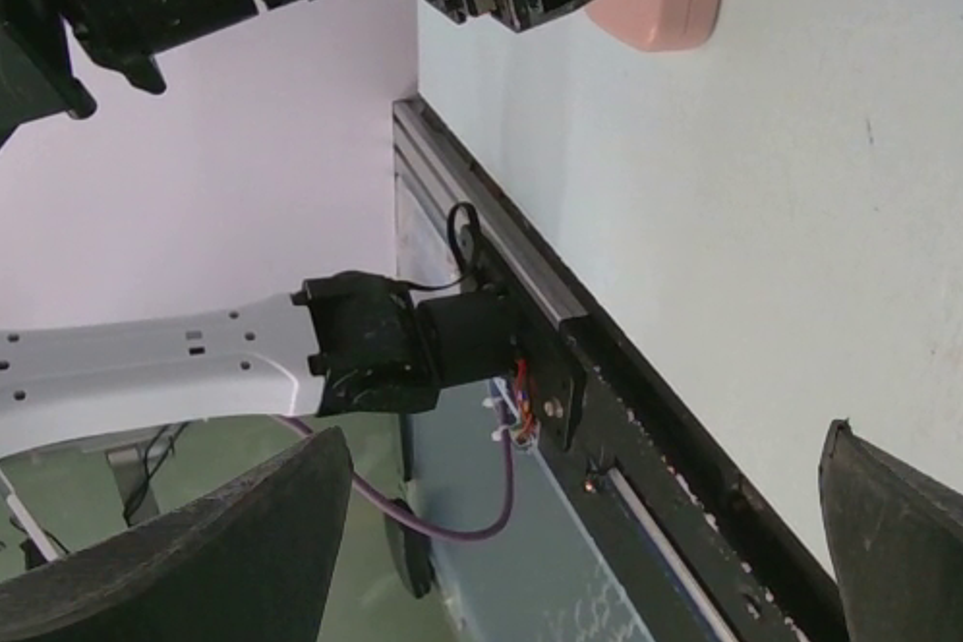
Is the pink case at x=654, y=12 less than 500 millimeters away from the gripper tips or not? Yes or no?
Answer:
Yes
